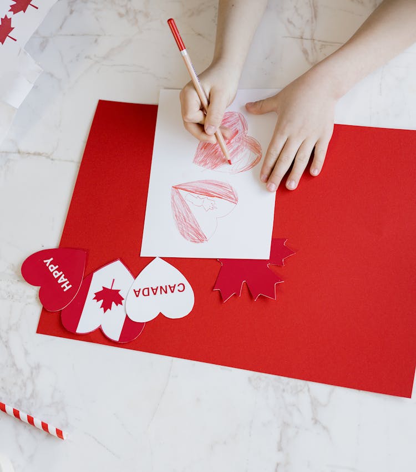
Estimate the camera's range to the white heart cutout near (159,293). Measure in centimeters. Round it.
77
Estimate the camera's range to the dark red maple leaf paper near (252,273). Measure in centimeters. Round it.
76
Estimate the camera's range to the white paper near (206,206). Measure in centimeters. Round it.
79
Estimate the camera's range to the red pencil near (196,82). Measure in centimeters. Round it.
74
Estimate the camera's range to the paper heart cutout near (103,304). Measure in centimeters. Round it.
78
